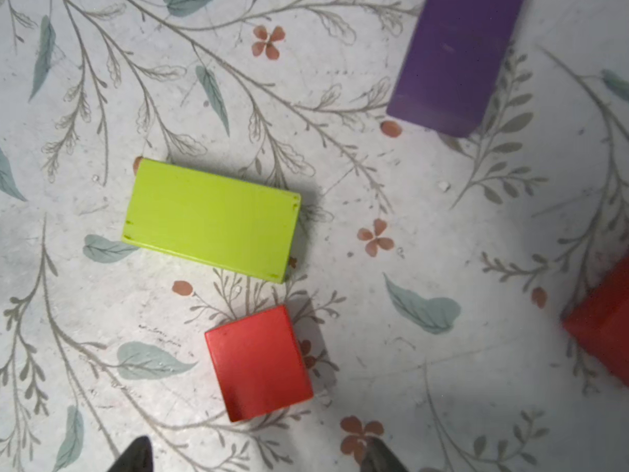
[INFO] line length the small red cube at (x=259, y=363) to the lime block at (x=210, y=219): 4.8 cm
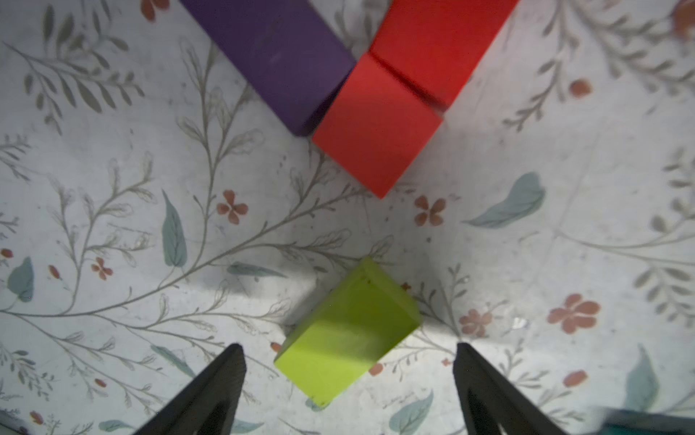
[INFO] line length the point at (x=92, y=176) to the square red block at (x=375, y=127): 13.3 cm
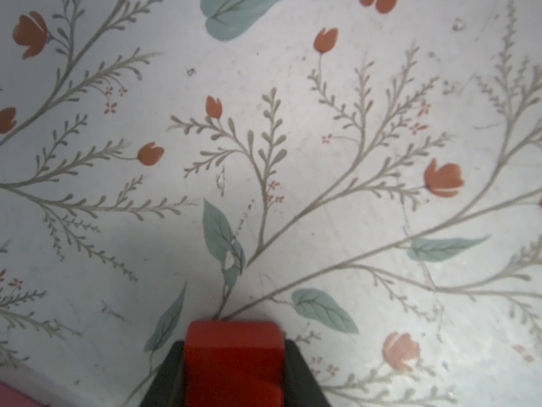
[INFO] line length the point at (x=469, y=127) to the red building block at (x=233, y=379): 10.0 cm
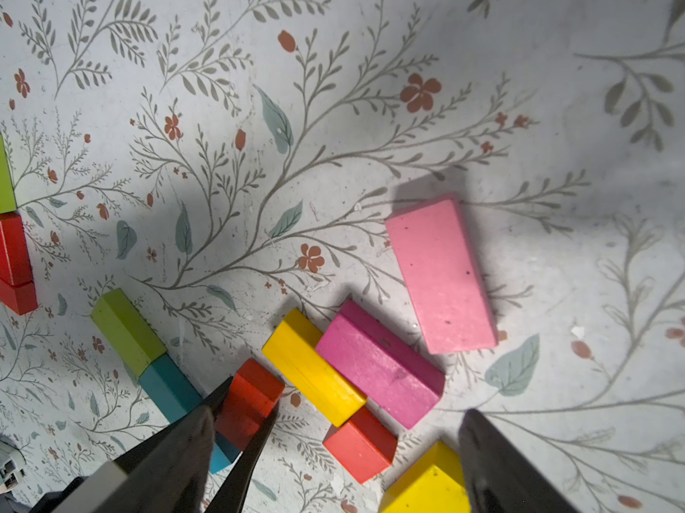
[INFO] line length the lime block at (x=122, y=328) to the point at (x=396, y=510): 21.5 cm
